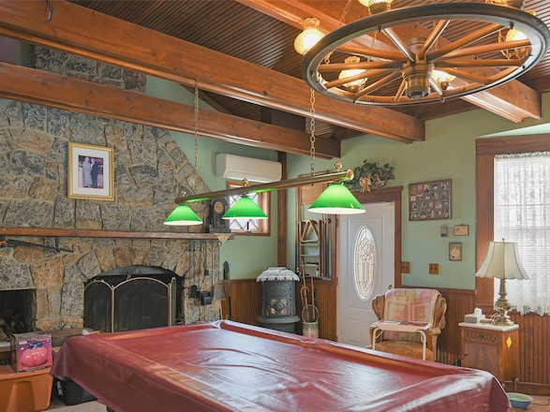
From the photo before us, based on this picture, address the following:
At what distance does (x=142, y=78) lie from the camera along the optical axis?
18.0ft

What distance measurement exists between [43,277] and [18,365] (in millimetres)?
908

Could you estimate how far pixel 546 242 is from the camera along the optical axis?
475 cm

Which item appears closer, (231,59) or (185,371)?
(185,371)

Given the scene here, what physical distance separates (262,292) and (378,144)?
7.91 feet

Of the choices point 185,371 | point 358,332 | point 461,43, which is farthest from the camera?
point 358,332

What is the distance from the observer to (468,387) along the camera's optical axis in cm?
215

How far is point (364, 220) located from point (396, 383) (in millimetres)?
4103

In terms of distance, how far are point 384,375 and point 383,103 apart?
1332mm

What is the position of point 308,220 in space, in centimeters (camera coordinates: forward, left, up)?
(684, -47, -20)

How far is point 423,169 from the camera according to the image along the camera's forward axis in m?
5.64

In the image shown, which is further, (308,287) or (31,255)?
(308,287)

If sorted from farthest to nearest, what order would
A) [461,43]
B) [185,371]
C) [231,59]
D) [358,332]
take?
[358,332] → [231,59] → [185,371] → [461,43]

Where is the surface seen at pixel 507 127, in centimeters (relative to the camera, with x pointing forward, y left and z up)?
(491, -232, 78)

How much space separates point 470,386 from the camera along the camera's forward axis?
2164mm

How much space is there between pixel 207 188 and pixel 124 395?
3736 mm

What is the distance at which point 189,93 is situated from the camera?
622 cm

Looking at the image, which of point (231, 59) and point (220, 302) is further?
point (220, 302)

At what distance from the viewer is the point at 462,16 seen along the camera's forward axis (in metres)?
1.43

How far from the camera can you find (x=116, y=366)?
2599 mm

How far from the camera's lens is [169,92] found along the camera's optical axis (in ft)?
19.7

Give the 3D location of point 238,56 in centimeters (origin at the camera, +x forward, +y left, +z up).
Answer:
(480, 36, 147)

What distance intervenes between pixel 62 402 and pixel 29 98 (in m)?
2.76
